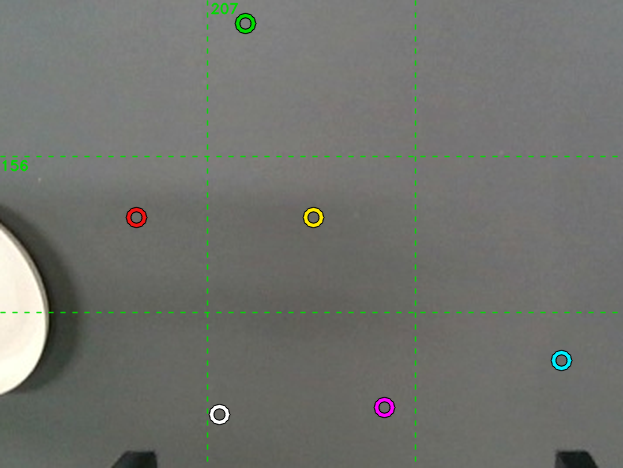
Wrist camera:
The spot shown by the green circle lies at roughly 0.519 meters from the camera.
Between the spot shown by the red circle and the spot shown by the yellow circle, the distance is 0.156 meters.
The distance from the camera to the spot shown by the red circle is 0.596 meters.
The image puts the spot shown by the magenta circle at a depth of 0.587 meters.
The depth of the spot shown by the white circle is 0.635 meters.
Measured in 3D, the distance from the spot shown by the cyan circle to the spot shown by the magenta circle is 0.157 meters.
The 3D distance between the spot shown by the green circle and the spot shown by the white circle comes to 0.348 meters.
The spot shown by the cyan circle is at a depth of 0.530 meters.
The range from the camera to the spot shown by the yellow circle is 0.552 meters.
